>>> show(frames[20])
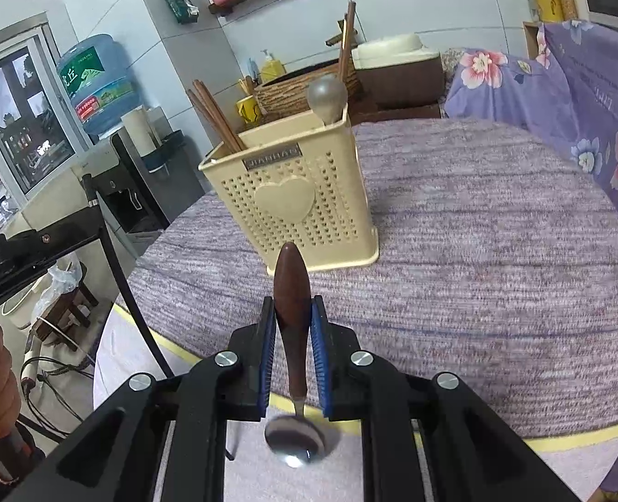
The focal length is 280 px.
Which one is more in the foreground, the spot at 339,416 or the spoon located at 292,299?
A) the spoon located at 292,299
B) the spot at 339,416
B

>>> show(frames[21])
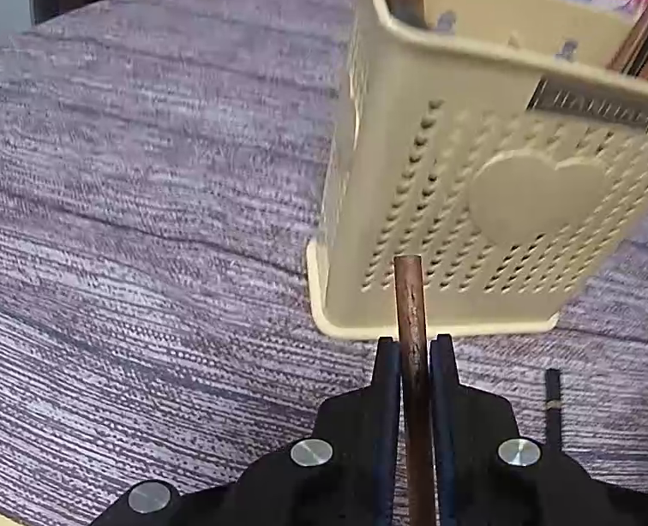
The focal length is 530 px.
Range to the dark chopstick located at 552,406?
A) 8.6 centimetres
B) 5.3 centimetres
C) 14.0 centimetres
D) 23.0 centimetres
D

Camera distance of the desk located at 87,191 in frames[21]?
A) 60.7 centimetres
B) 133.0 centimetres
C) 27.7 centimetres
C

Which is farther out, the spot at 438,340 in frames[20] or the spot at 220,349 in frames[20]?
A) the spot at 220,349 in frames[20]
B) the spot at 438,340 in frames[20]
A

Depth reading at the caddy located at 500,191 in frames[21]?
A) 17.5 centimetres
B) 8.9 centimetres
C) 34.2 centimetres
A

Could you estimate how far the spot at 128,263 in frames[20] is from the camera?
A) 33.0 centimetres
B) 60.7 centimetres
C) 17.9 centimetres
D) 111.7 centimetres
D

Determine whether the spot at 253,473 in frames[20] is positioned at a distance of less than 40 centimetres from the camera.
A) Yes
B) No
A

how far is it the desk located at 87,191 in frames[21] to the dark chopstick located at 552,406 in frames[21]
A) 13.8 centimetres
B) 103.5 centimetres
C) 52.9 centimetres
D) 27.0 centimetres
D

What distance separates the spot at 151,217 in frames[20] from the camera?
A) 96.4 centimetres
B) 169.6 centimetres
A

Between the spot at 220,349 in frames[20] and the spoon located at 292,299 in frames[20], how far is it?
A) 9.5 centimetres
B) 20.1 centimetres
B

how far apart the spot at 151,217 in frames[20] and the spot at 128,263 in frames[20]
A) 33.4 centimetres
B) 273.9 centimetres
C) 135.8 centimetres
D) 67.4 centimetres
A

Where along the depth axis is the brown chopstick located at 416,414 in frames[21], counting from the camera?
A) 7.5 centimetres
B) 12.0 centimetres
B

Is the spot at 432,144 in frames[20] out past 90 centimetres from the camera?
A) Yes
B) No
B

